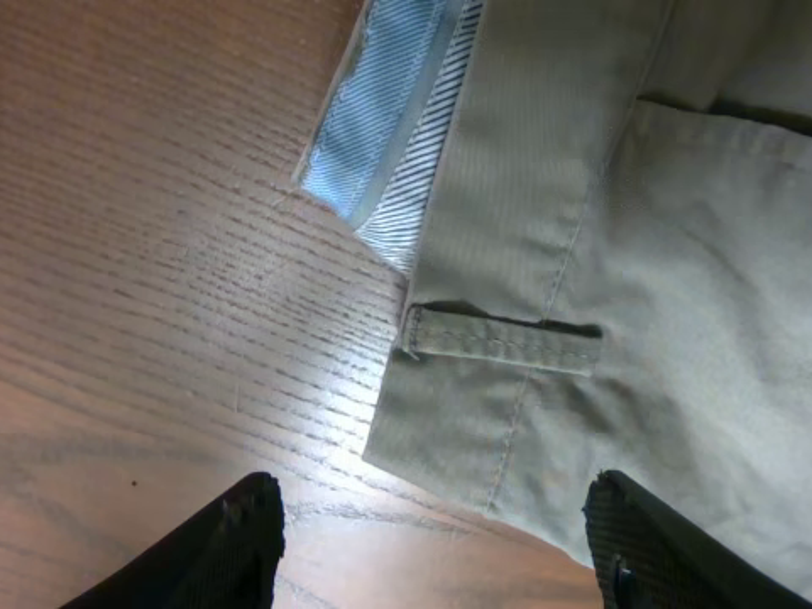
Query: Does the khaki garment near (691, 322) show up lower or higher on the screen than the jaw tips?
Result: Higher.
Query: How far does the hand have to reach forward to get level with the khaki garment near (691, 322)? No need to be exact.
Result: 4 in.
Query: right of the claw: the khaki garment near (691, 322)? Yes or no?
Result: Yes.
